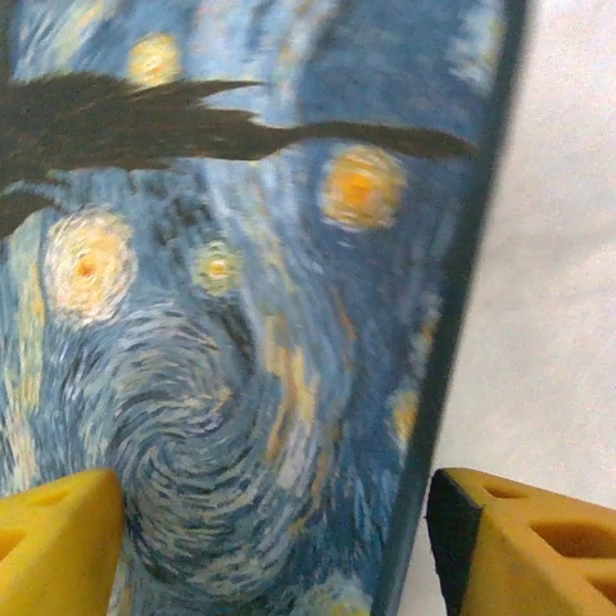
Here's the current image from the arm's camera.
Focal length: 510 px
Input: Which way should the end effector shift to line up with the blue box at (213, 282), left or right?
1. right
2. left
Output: 2
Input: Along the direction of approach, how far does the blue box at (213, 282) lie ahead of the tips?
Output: 0.4 inches.
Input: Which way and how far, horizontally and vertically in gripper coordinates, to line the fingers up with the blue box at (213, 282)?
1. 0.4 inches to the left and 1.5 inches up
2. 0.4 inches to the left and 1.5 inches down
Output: 1
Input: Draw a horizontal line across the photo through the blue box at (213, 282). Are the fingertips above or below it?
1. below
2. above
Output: 1
